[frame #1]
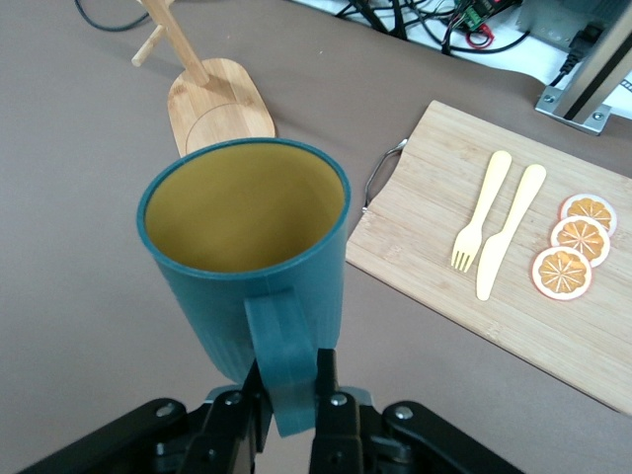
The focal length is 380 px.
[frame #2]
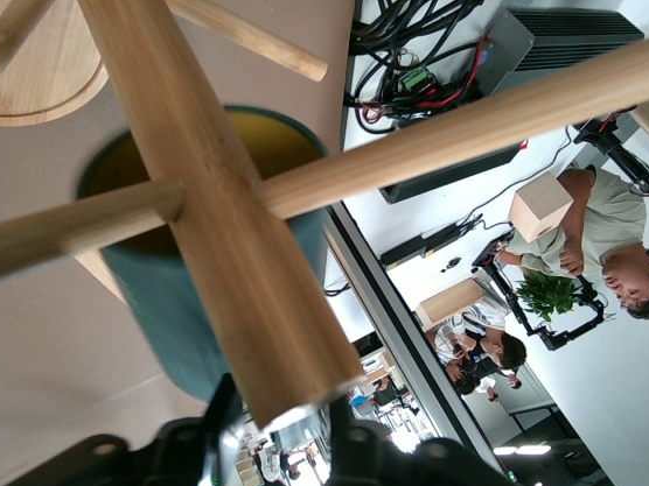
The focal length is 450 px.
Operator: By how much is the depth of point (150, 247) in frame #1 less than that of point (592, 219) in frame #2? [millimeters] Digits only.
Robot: 1540
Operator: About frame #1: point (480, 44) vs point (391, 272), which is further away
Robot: point (480, 44)
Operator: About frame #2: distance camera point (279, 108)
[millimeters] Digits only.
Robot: 457
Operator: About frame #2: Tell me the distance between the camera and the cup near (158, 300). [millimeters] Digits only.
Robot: 133
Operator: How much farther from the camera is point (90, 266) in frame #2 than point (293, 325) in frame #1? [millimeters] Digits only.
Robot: 373
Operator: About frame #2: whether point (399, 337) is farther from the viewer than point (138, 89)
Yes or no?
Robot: Yes
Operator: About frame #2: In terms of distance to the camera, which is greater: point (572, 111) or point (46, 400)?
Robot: point (46, 400)
